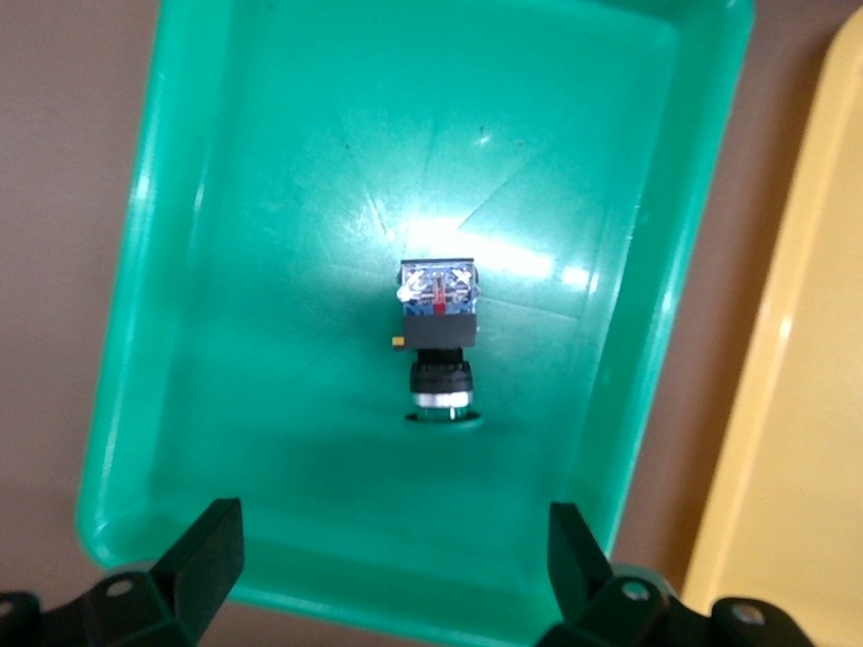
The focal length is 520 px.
Q: How far must I push the gripper forward so the fingertips line up with the yellow tray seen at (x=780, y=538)? Round it.
A: 10 cm
Q: which direction should the robot hand go, and how much, to face the yellow tray straight on
Round it.
A: 19 cm right and 6 cm down
